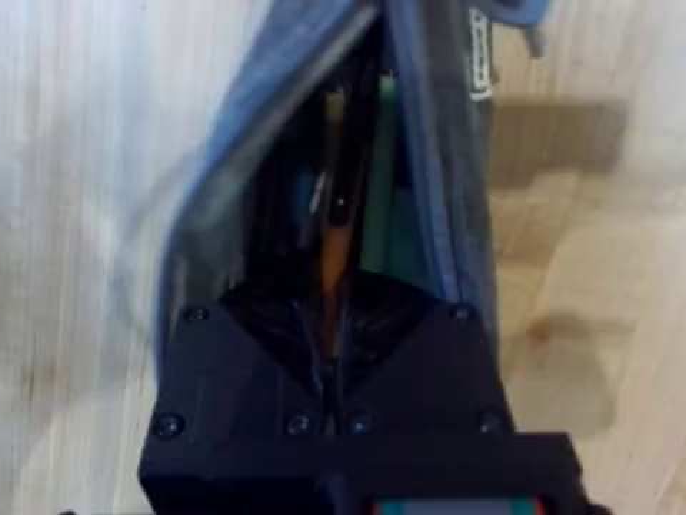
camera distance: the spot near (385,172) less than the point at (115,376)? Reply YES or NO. YES
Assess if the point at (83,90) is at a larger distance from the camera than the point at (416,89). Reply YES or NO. YES
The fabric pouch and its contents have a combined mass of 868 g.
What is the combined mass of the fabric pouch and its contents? 868 g
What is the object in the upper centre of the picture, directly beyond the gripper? It is an open fabric pouch with several long, thin items inside.
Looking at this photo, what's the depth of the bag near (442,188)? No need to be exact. 172 millimetres
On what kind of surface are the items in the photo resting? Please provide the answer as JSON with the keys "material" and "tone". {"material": "wood", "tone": "light"}
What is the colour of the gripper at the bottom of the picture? The gripper is black.
